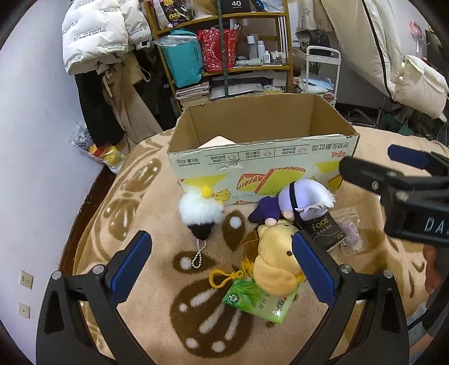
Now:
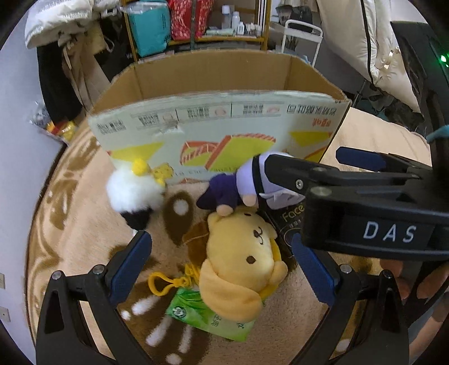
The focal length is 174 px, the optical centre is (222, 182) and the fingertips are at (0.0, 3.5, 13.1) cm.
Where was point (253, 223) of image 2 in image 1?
[290, 230]
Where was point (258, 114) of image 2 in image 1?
[292, 153]
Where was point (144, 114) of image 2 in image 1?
[215, 155]
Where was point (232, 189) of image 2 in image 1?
[275, 207]
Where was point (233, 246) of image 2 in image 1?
[278, 244]
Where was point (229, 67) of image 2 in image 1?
[266, 109]
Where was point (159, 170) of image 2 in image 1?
[220, 194]
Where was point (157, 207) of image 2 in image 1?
[218, 221]
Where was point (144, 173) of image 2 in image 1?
[209, 196]
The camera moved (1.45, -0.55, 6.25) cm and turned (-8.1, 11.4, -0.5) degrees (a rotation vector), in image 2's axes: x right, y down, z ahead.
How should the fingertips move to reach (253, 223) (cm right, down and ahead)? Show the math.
Match in image 1: (290, 230)
Lens distortion: too large to triangulate
Depth ≈ 13.9 cm
Right of the camera ≈ 2.6 cm
Down from the camera ≈ 3.4 cm
From the fingertips = (right, down, depth) - fingertips = (2.6, 3.4, 13.9) - (0.0, 3.5, 13.1) = (2.6, -0.1, 0.8) cm
Is that point where the fingertips would close? maybe
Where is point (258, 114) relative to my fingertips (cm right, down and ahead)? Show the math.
Match in image 1: (292, 153)
Lens distortion: too large to triangulate
Depth ≈ 12.6 cm
Right of the camera ≈ 2.9 cm
Down from the camera ≈ -5.3 cm
From the fingertips = (right, down, depth) - fingertips = (2.9, -5.3, 12.6) - (0.0, 3.5, 13.1) = (2.9, -8.8, -0.5) cm
Is that point where the fingertips would close? no
